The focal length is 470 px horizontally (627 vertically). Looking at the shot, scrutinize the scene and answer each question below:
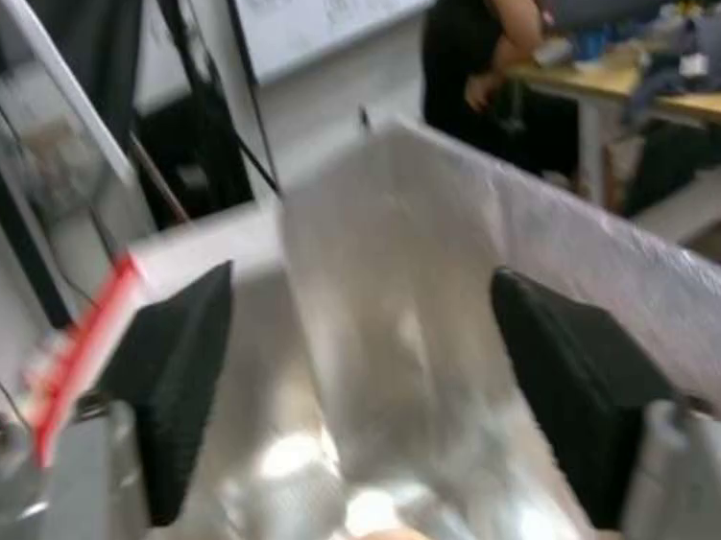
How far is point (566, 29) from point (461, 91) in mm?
419

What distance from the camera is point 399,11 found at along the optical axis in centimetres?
232.8

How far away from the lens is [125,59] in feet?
3.250

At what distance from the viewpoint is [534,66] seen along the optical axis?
1.360 m

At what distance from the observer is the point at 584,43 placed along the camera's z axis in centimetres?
115.9

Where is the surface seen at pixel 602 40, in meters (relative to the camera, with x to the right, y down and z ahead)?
(0.561, -0.401, 1.137)

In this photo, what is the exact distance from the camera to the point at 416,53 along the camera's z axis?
257.4 cm

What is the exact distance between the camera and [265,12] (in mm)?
2103

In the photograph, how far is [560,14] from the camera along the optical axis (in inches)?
43.89

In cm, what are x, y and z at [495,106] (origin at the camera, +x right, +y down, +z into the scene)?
(40.9, -37.3, 146.8)

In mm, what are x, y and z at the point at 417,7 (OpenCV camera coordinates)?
(276, -983, 2366)

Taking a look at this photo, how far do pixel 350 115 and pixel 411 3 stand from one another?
52.0 cm

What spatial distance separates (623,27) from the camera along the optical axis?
109.4cm

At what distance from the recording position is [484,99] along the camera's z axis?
1.468 m
